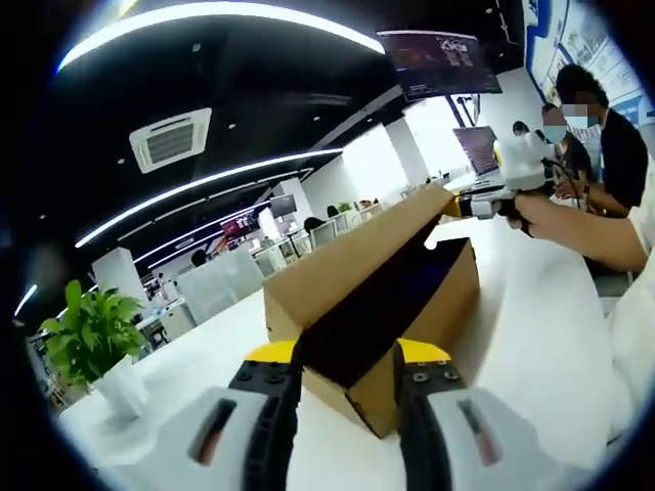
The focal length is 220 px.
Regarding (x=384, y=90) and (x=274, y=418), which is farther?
(x=384, y=90)

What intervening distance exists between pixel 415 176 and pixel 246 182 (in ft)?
13.490

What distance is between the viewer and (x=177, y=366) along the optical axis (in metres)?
0.427

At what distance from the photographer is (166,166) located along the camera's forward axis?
214.9 centimetres

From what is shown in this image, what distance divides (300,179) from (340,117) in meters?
2.422

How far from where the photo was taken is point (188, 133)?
1.683m

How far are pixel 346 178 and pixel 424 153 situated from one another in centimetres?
223.0

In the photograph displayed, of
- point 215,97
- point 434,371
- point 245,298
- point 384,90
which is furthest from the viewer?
point 384,90

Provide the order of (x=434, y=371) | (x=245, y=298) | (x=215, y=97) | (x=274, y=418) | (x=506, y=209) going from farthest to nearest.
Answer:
(x=215, y=97) > (x=245, y=298) > (x=506, y=209) > (x=434, y=371) > (x=274, y=418)

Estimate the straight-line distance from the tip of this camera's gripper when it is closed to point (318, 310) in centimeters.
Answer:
1.8

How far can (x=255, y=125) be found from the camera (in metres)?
2.757

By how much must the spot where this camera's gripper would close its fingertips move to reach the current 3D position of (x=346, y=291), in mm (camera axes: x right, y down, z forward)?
(5, -23, 16)

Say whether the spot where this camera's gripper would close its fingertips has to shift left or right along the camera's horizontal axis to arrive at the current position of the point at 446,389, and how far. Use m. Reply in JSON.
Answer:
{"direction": "right", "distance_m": 0.040}

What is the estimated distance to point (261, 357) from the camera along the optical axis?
88 millimetres

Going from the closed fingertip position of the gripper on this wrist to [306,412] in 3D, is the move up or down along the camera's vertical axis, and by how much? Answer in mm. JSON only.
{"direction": "down", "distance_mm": 155}

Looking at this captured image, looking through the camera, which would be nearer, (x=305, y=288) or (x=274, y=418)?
(x=274, y=418)

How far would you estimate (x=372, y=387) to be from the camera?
13.6cm

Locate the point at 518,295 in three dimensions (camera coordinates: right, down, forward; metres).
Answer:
(0.264, 0.070, 0.240)

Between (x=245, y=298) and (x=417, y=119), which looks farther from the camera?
(x=417, y=119)

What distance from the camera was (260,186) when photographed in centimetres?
532.4

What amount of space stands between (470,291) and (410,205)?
0.559 ft

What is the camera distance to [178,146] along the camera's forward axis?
5.802 feet

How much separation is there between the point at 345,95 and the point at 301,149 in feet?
6.417

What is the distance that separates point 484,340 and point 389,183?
5.237 m

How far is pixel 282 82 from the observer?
2068mm

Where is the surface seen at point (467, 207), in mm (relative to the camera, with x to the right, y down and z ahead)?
(177, -59, 267)

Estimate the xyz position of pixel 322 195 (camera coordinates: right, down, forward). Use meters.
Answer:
(-0.593, -1.536, 6.138)
